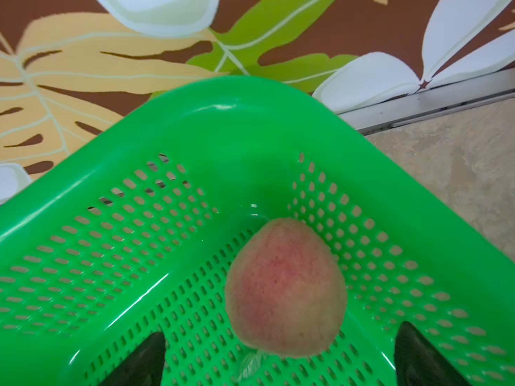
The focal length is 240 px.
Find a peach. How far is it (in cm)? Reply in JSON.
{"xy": [286, 292], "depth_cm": 10.8}
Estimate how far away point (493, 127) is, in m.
0.200
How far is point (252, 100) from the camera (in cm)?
11.9
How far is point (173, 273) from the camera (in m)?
0.185
